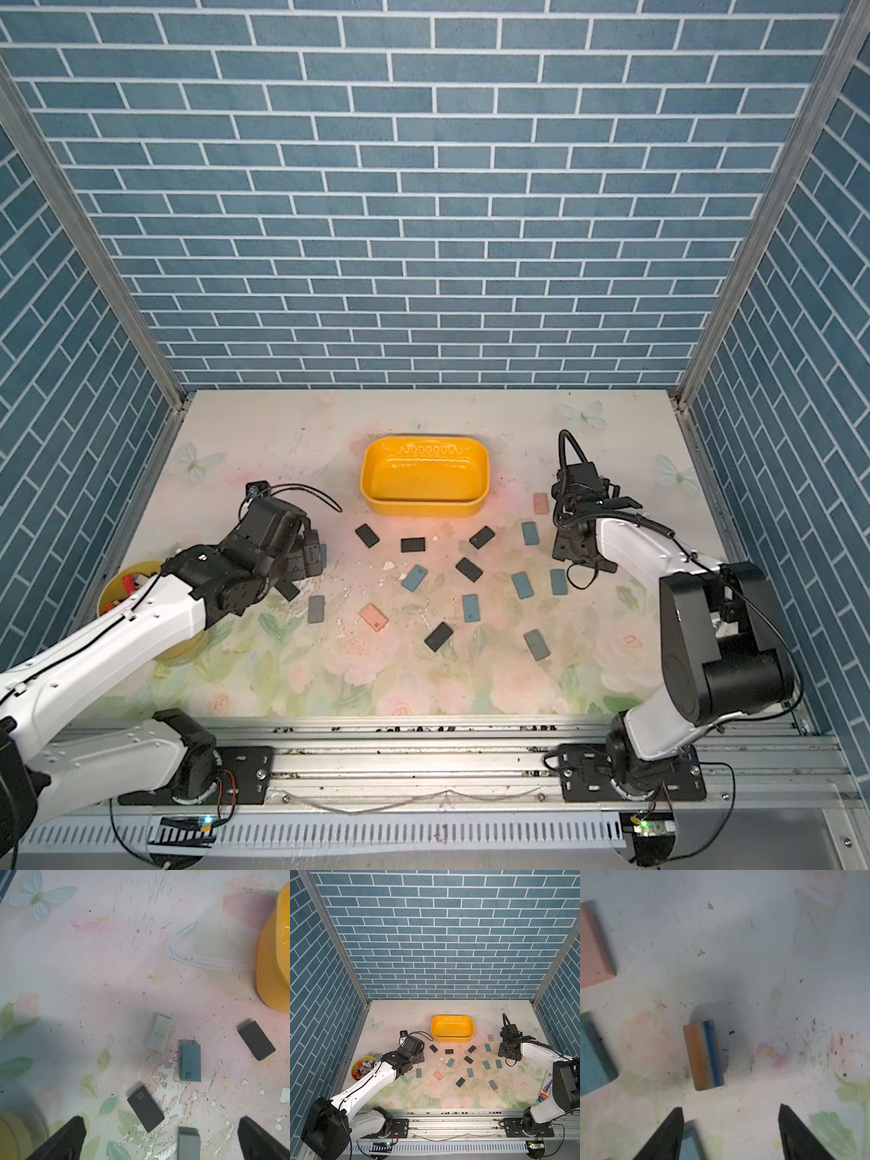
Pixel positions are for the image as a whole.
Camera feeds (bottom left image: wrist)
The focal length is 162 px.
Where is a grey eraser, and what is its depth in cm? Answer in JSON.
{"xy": [189, 1142], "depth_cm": 18.5}
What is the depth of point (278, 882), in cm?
28.8
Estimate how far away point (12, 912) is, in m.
0.276
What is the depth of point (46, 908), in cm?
27.8
